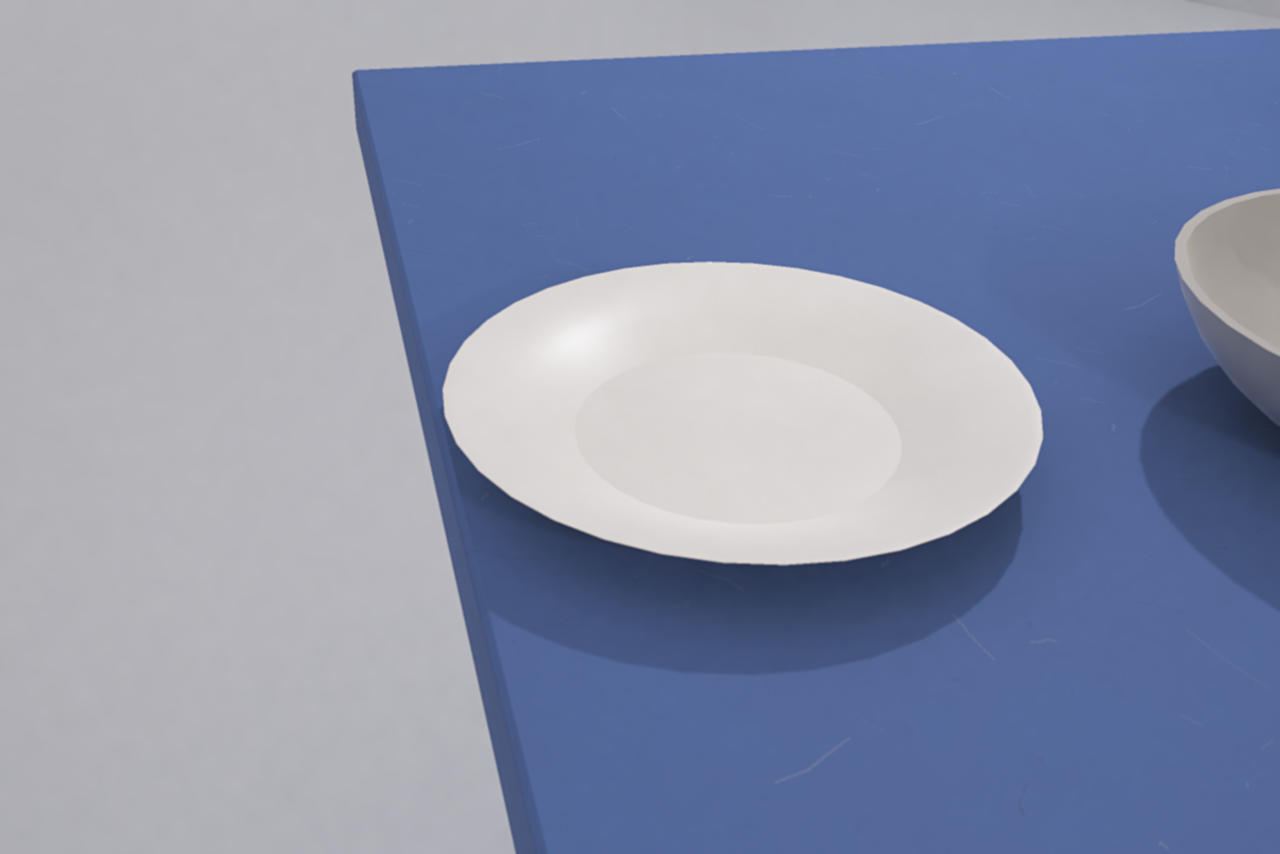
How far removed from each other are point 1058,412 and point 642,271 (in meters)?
0.128

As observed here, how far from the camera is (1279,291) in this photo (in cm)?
43.8

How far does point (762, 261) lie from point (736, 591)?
18.2cm

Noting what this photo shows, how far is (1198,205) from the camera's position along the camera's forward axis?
0.541 metres

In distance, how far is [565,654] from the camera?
0.312 metres

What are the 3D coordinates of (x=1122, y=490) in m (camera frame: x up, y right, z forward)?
(-0.016, 0.124, 0.373)

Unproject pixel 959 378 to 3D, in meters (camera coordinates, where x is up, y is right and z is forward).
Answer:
(0.013, 0.087, 0.395)

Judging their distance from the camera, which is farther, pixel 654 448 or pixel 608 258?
pixel 608 258

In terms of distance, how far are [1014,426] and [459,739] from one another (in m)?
0.884

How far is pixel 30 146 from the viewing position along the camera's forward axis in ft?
7.479

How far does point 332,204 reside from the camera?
2.116 metres

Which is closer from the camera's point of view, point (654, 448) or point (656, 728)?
point (656, 728)

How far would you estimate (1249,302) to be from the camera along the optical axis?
43.0cm

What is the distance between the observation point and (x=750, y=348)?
0.423m

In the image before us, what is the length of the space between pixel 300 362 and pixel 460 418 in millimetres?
1396

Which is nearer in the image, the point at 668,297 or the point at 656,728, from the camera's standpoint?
the point at 656,728

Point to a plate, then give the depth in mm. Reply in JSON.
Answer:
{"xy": [742, 413], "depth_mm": 393}

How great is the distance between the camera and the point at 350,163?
225.7 centimetres
